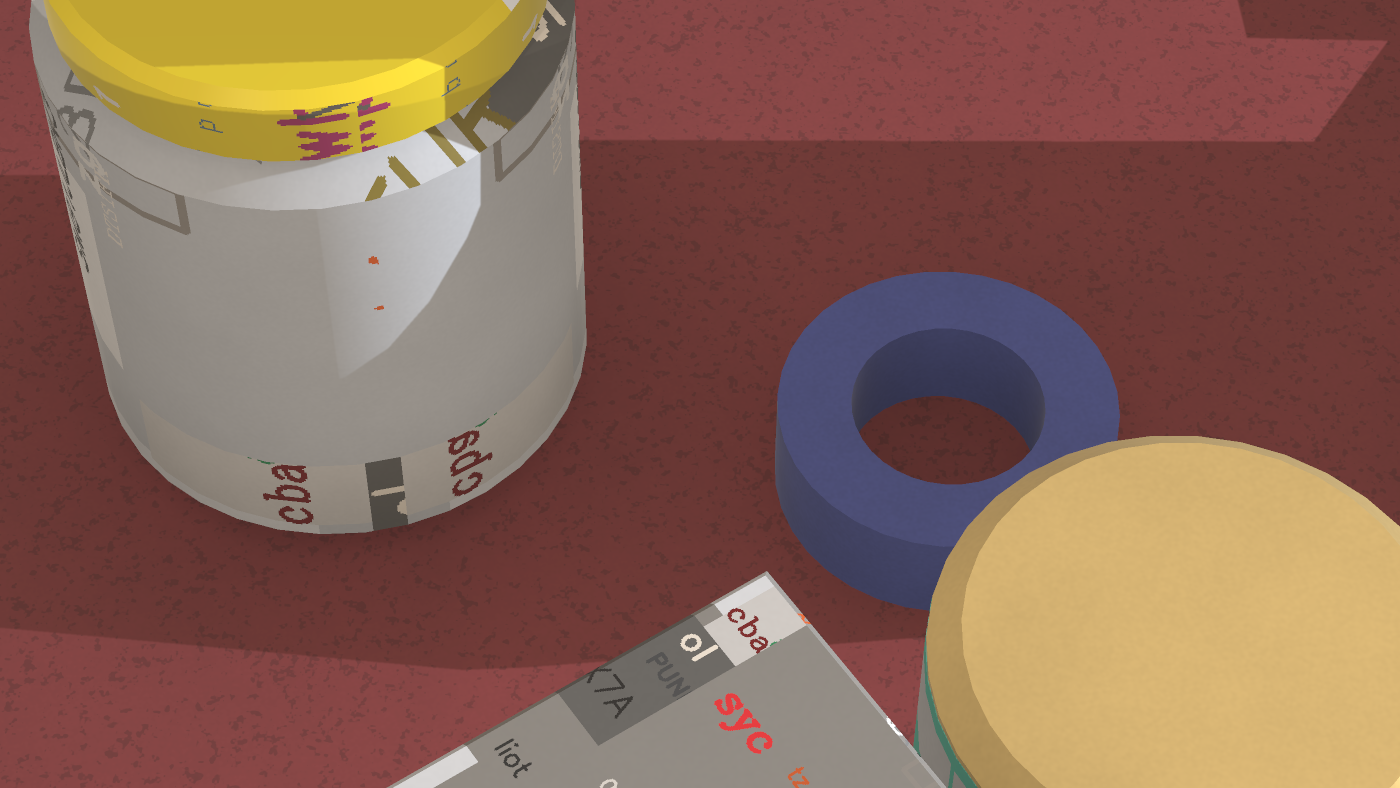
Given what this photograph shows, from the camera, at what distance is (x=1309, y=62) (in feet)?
2.05

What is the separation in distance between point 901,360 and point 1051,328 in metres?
0.03

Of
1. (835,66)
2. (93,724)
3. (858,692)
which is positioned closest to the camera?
(858,692)

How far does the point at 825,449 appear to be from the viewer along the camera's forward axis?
54.9 cm

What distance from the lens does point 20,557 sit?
1.833ft

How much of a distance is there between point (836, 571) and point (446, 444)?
0.07 m

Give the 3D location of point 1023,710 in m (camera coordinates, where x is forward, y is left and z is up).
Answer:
(0.400, -0.038, -0.038)

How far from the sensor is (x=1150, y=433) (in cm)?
57.5

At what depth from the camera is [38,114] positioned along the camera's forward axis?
24.28 inches

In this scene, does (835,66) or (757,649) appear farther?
(835,66)

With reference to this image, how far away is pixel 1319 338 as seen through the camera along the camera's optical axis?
58.7 cm

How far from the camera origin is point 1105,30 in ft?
2.07

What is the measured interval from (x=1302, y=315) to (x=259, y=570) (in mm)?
187

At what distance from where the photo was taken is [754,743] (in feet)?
1.17

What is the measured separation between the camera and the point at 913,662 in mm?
547

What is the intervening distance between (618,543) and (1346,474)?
12.4cm

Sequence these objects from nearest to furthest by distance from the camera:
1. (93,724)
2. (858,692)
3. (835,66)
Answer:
(858,692) < (93,724) < (835,66)

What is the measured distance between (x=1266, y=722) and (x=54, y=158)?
0.29 metres

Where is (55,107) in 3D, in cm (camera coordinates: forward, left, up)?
(50.0, 9.6, 4.3)

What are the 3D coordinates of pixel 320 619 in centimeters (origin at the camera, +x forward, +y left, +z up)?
(55.2, 6.2, -3.7)

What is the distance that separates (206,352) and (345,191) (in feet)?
0.15

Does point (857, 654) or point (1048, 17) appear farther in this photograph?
point (1048, 17)
